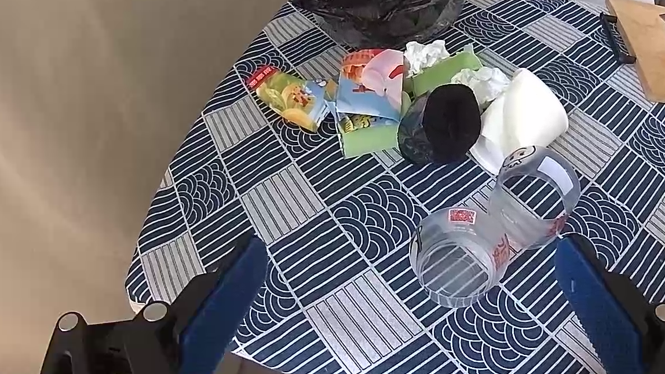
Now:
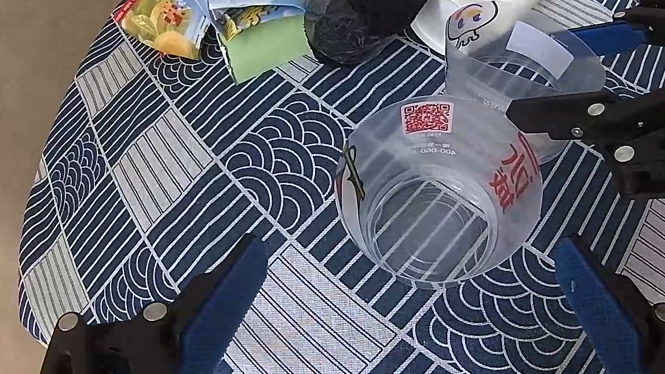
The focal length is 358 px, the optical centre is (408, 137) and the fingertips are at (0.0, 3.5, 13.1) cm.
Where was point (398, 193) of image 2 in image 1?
[440, 250]
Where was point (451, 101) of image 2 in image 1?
[476, 212]
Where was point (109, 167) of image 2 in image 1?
[238, 194]
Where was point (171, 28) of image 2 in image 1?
[298, 107]
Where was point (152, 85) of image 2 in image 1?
[276, 142]
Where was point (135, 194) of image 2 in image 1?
[261, 218]
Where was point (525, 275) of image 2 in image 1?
[504, 311]
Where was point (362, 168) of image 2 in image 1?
[424, 236]
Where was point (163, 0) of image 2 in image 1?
[293, 84]
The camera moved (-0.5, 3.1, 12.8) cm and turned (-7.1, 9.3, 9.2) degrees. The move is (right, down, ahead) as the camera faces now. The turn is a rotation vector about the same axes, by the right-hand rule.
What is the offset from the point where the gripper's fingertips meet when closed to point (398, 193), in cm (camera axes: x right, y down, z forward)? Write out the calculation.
In image 1: (440, 250)
Lens distortion: small
Corrected for the turn = (440, 250) rotated by (7.1, -9.3, -9.2) degrees = (395, 201)
Parallax in y = 201 - 193 = 8 px, too small to triangulate
Depth: about 18.6 cm
Right of the camera = (x - centre x) * depth / focal length = (398 - 408) * 18.6 / 358 = -0.5 cm
Down from the camera = (y - centre y) * depth / focal length = (193 - 137) * 18.6 / 358 = 2.9 cm
From the fingertips = (right, down, depth) - fingertips = (-0.5, 2.9, 18.6) - (0.0, 3.5, 13.1) = (-0.5, -0.6, 5.5) cm
Is that point where the fingertips would close? no
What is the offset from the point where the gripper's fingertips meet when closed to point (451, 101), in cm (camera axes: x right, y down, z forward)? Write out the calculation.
In image 1: (476, 212)
Lens distortion: too large to triangulate
Depth: about 13.5 cm
Right of the camera = (x - centre x) * depth / focal length = (451 - 408) * 13.5 / 358 = 1.6 cm
Down from the camera = (y - centre y) * depth / focal length = (101 - 137) * 13.5 / 358 = -1.4 cm
From the fingertips = (right, down, depth) - fingertips = (1.6, -1.4, 13.5) - (0.0, 3.5, 13.1) = (1.6, -4.9, 0.4) cm
Is that point where the fingertips would close? no
